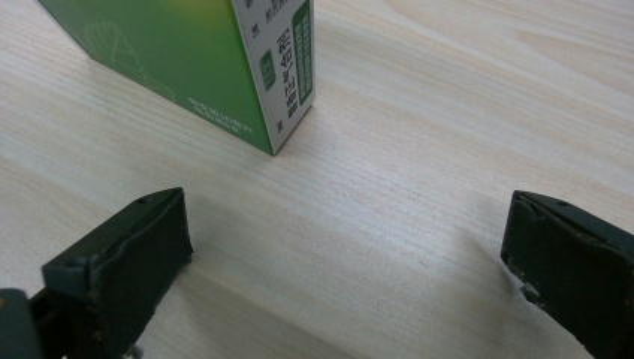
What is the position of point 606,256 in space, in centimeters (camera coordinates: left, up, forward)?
(-5.3, -1.4, 5.9)

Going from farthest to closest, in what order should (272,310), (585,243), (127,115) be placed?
(127,115), (272,310), (585,243)

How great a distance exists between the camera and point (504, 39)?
0.469 feet

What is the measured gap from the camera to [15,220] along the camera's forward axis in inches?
3.98

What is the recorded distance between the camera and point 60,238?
9.9 cm

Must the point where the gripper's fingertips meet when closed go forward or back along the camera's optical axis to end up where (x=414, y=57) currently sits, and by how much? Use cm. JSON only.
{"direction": "forward", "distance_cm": 2.4}

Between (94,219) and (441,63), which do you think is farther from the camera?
(441,63)

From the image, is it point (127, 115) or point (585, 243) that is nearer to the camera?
point (585, 243)

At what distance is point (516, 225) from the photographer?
0.266 ft

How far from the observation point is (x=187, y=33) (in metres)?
0.07

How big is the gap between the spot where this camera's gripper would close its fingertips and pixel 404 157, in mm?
28

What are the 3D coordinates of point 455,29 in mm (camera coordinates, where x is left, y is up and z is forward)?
(-63, 68, 145)

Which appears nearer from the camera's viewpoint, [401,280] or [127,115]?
[401,280]

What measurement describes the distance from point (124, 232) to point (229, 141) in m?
0.06

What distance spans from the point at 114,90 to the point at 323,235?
0.10 metres

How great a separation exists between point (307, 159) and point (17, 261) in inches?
3.66

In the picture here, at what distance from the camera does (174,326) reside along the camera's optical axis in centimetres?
8.9

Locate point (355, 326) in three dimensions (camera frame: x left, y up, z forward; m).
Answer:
(-0.011, -0.041, 0.090)

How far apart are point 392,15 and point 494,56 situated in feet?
0.16

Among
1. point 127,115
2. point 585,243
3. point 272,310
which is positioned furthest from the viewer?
point 127,115

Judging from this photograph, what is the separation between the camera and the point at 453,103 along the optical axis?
126 millimetres

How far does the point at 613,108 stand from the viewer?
127 mm

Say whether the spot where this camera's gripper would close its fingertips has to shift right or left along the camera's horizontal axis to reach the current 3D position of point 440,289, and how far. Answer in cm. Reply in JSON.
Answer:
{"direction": "right", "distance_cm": 2.8}

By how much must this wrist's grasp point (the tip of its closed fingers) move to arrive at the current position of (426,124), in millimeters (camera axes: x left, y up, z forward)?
(-33, 29, 9)

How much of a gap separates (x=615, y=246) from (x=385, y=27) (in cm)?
11.9

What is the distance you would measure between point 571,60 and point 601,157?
49 mm

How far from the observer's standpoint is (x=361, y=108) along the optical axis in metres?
0.12
